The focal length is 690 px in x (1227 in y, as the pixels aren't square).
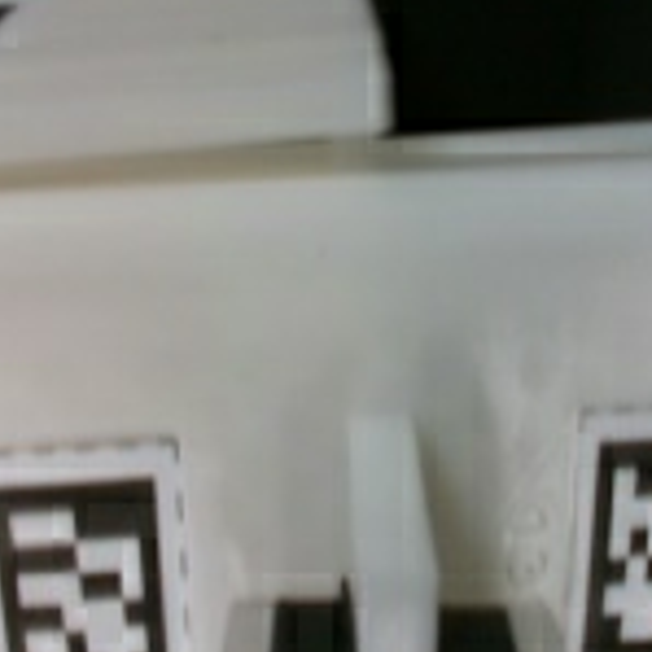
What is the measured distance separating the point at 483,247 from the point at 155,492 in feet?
0.179

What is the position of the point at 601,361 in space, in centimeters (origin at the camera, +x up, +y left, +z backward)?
(-0.3, -4.2, -10.6)

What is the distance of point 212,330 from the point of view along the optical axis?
0.102 m

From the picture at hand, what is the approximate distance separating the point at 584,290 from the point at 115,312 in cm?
6.9

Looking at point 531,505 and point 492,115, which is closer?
point 531,505

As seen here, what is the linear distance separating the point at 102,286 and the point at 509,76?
0.262ft

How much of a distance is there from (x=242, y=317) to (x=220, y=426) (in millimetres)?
11

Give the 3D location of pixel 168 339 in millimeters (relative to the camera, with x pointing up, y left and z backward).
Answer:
(-1, 23, -103)

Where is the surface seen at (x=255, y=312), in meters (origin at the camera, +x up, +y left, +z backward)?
(0.001, 0.010, -0.102)

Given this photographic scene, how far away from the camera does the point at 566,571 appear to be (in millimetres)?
115

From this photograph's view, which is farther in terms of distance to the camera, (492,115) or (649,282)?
(492,115)

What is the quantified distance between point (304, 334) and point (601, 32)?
0.071 meters

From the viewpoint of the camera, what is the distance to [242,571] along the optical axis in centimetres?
11.3

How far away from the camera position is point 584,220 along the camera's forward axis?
0.327 feet

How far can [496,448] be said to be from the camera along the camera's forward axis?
0.357ft

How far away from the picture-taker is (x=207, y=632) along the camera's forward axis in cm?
11.6

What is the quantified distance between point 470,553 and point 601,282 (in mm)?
32

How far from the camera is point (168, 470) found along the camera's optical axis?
10.8cm

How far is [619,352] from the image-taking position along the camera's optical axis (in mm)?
105

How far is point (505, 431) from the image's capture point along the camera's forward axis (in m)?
0.108
